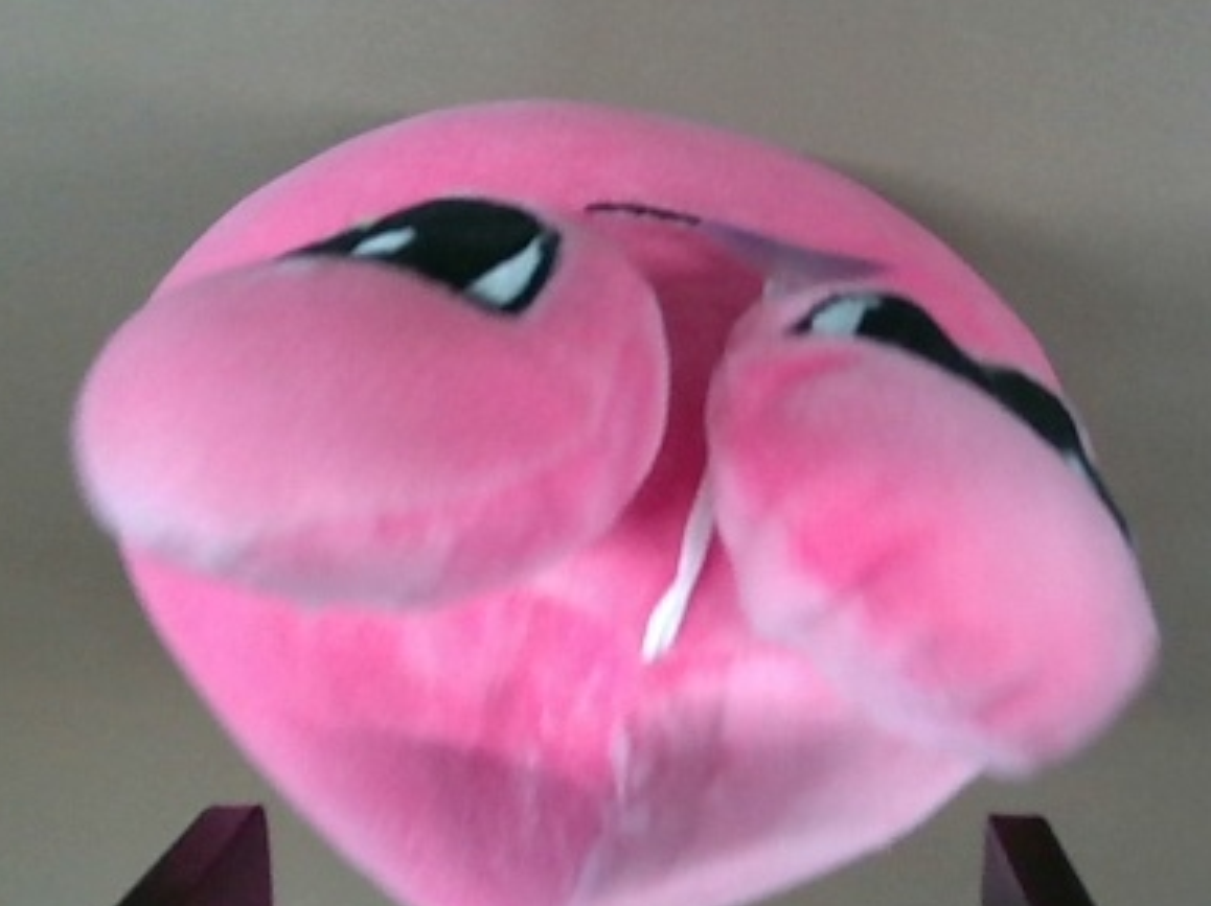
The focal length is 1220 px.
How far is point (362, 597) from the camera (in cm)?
10.7
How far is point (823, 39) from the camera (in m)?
0.270
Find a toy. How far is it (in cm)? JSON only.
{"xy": [591, 493], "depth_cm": 11.3}
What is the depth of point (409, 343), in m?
0.109
